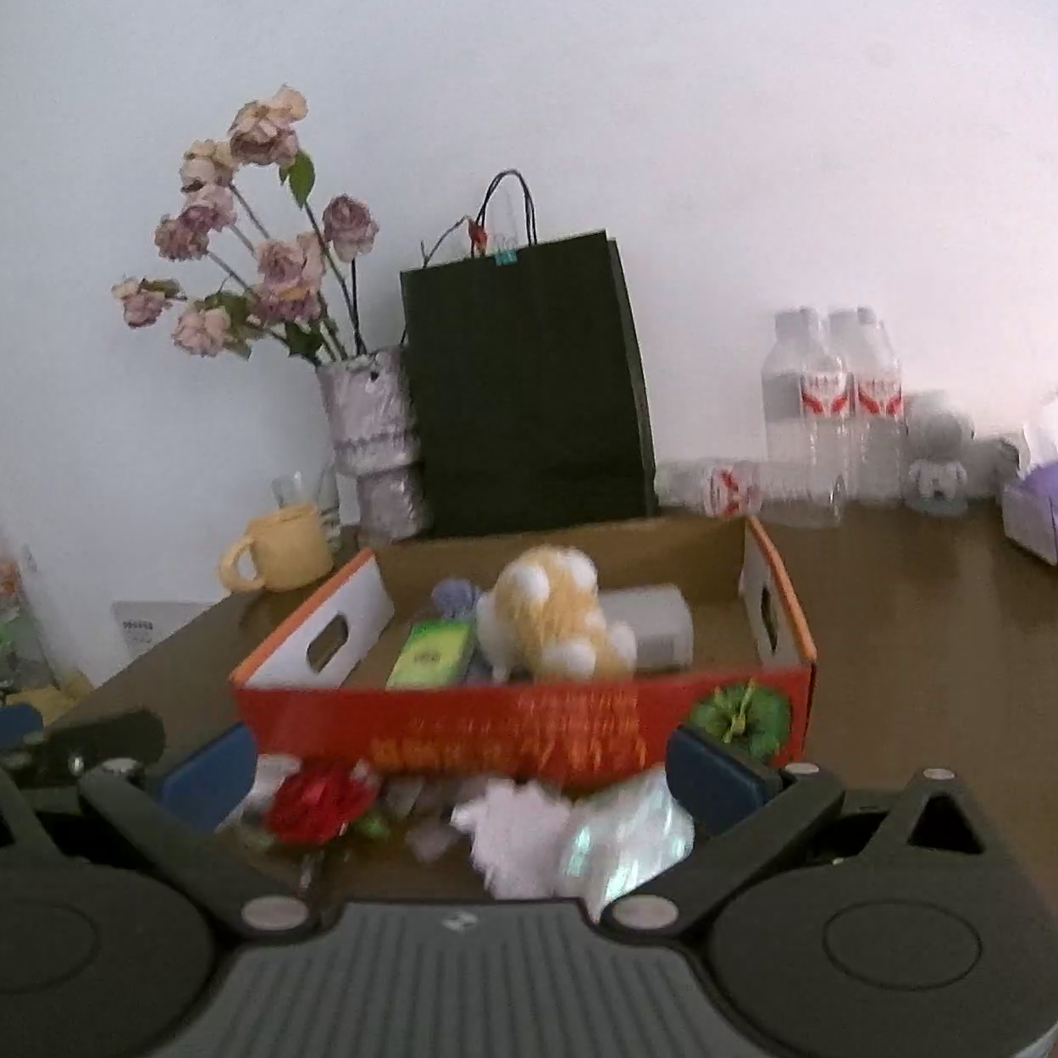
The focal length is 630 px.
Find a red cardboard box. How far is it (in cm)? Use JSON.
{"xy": [308, 692], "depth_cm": 34.5}
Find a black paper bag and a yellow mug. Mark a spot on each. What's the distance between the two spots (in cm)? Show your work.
Black paper bag: at (520, 351), depth: about 65.0 cm
Yellow mug: at (285, 543), depth: about 70.7 cm
Offset in the image plane: about 33.7 cm
Depth offset = 70.7 - 65.0 = 5.7 cm
Distance = sqrt(offset in the image plane^2 + depth offset^2) = sqrt(33.7^2 + 5.7^2) = 34.2 cm
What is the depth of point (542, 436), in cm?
67.5
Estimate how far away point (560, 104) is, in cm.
59.3
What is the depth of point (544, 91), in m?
0.59
